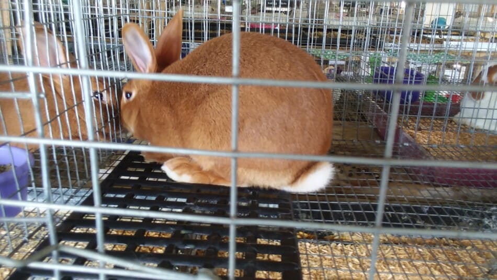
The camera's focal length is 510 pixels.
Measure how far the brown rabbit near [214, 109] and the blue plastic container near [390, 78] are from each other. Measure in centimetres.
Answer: 69.7 centimetres
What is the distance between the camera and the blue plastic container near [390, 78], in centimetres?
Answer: 133.2 centimetres
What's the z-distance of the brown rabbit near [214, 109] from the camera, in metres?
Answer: 0.792 metres
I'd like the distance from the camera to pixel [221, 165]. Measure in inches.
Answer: 32.2 inches
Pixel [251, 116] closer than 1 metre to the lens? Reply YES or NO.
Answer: YES
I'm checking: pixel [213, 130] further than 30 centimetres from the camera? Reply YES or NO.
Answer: YES
